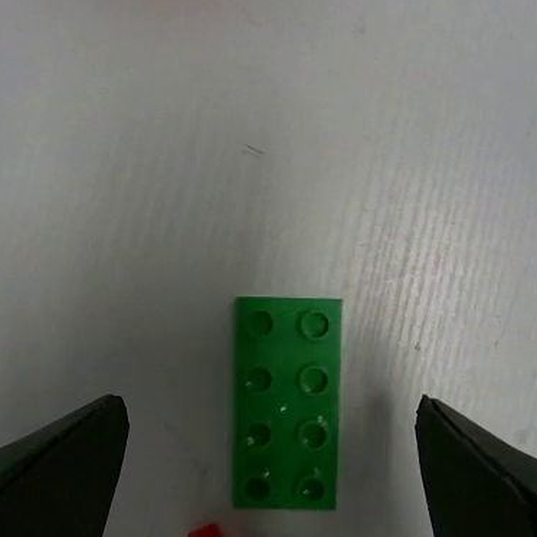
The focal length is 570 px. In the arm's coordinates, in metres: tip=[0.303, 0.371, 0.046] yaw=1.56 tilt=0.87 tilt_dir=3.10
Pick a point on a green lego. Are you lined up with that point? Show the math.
Green lego: at (288, 339)
Spot straight below the gripper: (270, 403)
Error right in the picture ≈ 0.005 m
Error up in the picture ≈ 0.019 m
Picture right, in the arm's axes = (cos(yaw), sin(yaw)) = (cos(1.56), sin(1.56)) = (0.011, 1.000)
Picture up, in the arm's axes = (-sin(yaw), cos(yaw)) = (-1.000, 0.011)
Move = error right × picture right + error up × picture up = 0.005 × (0.011, 1.000) + 0.019 × (-1.000, 0.011) = (-0.019, 0.005) m
Goal = tip + move = (0.303, 0.371) + (-0.019, 0.005) = (0.284, 0.376) m
Distance to move = √((-0.019)² + 0.005²) = 0.01965 m
Lined up (within 0.02 m)? 0.01965 < 0.02, so yes
